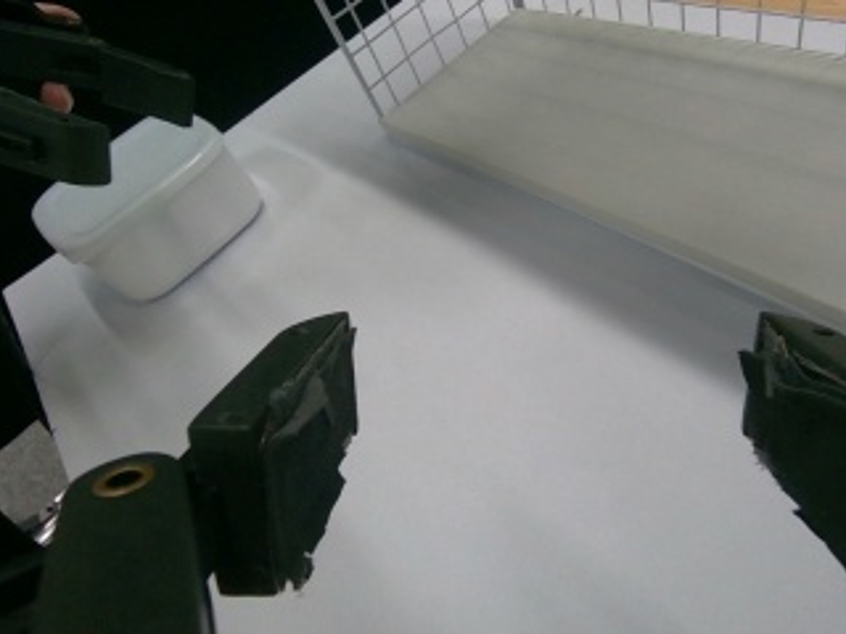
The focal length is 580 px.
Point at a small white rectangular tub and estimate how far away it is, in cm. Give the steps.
Pixel: (146, 210)
Edge pixels: (78, 262), (230, 152)
Apparent size = √((230 − 78)² + (262 − 152)²) = 188 px
Physical size ≈ 11.5 cm
Depth = focal length × physical size / apparent size = 580 × 11.5 / 188 = 35.5 cm
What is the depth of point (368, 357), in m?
0.30
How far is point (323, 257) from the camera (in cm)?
36.7
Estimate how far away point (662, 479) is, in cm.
22.2
